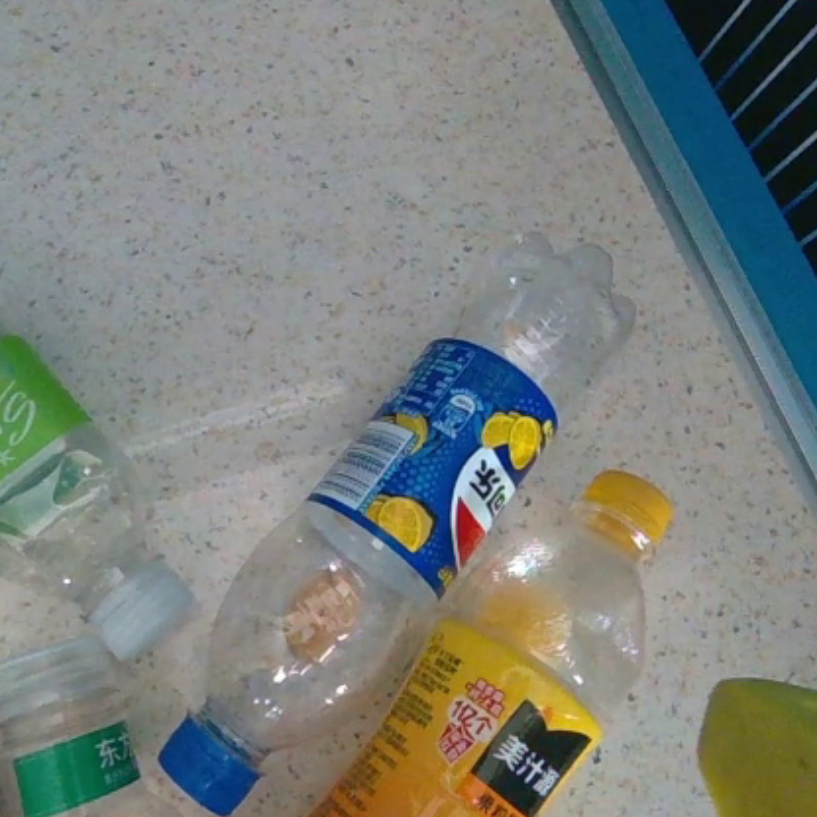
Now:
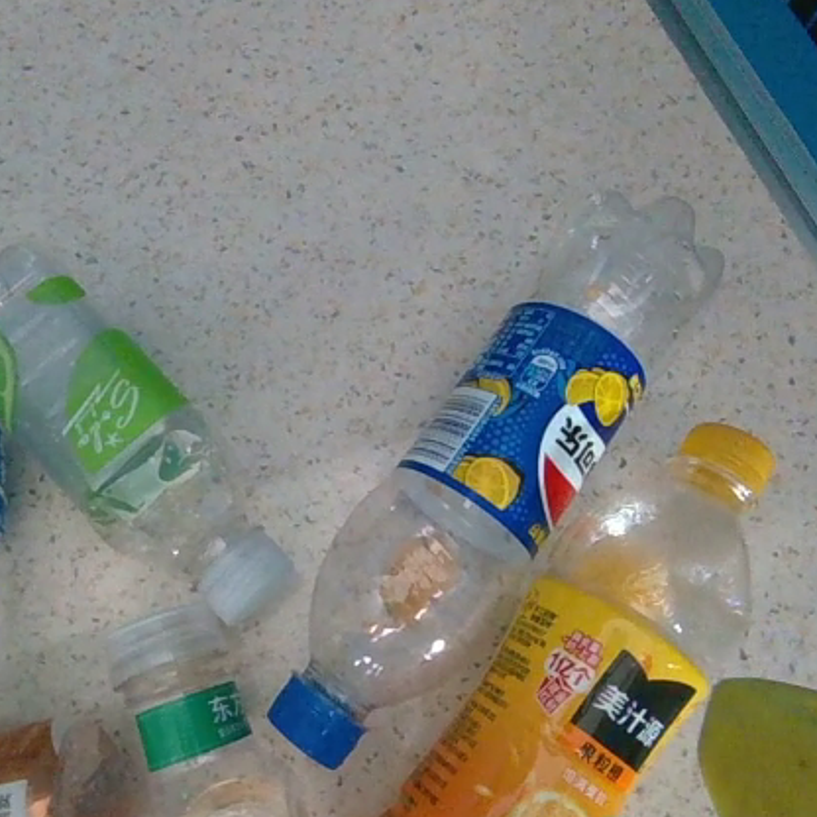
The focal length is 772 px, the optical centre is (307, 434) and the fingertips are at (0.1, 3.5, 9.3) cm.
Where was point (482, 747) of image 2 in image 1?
[381, 796]
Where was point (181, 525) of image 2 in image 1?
[74, 548]
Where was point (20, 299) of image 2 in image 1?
out of view
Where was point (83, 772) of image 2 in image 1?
out of view
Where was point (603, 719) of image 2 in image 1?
[502, 770]
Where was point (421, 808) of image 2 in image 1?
out of view
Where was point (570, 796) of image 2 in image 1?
out of view
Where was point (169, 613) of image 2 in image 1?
[57, 648]
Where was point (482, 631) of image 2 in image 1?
[384, 670]
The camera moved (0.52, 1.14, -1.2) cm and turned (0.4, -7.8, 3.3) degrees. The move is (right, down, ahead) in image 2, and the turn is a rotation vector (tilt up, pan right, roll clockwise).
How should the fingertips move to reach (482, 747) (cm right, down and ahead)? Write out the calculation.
In image 1: (381, 796)
Lens distortion: small
With the camera's turn undone = (381, 796) rotated by (-0.4, 7.8, -3.3) degrees = (511, 804)
Shift in y = 804 - 747 = 57 px
Pixels from centre = 804 - 434 = 370 px
Depth = (focal length * move down - pixels from centre * move ahead) / shift = (772 * 1.14 - 370 * (-1.2)) / 57 = (880.08 - (-444)) / 57 = 1324.08 / 57 = 23.2 cm
Right of the camera = (x - centre x) * depth / focal length = (482 - 307) * 23.2 / 772 = 5.3 cm
Down from the camera = (y - centre y) * depth / focal length = (747 - 434) * 23.2 / 772 = 9.4 cm
From the fingertips = (right, down, depth) - fingertips = (5.3, 9.4, 23.2) - (0.1, 3.5, 9.3) = (5.2, 5.9, 13.9) cm
Would closing now pinch that exact spot? no
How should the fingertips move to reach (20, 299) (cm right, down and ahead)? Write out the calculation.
In image 1: out of view, so can't triangulate
Depth by eye ≈ 27.9 cm
Right of the camera = (x - centre x) * depth / focal length = (20 - 307) * 27.9 / 772 = -10.4 cm
Down from the camera = (y - centre y) * depth / focal length = (299 - 434) * 27.9 / 772 = -4.9 cm
From the fingertips = (right, down, depth) - fingertips = (-10.4, -4.9, 27.9) - (0.1, 3.5, 9.3) = (-10.5, -8.4, 18.6) cm
Would closing now pinch that exact spot? no
